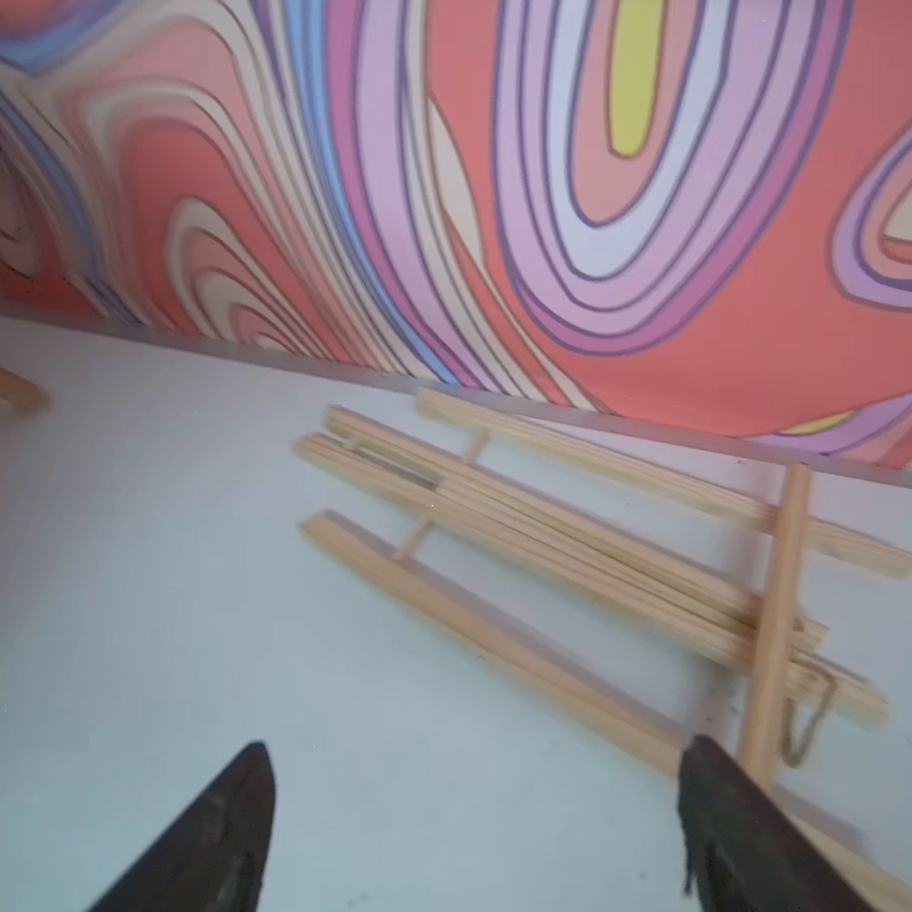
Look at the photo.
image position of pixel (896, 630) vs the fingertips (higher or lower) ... higher
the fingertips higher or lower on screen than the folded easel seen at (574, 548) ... lower
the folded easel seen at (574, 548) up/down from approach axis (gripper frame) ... down 0.122 meters
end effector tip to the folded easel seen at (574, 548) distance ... 0.269 meters
